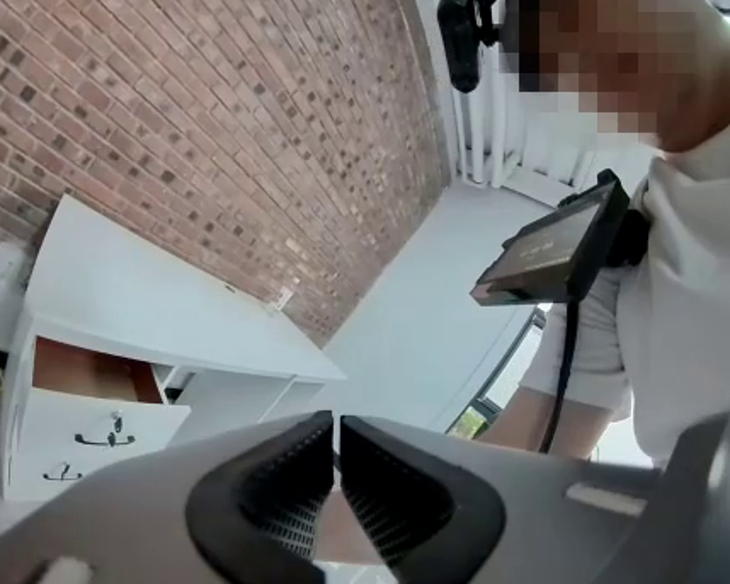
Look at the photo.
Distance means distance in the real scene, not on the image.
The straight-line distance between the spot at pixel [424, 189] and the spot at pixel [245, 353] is 203 centimetres.
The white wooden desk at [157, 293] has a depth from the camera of 57 centimetres.
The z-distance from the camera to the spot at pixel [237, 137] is 86 centimetres.
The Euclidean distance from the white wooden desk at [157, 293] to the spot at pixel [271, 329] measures 59 centimetres.
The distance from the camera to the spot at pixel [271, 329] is 111 centimetres.
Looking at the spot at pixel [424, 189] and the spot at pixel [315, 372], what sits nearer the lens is the spot at pixel [315, 372].
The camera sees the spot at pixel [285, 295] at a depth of 128 centimetres.
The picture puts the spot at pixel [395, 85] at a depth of 130 centimetres.
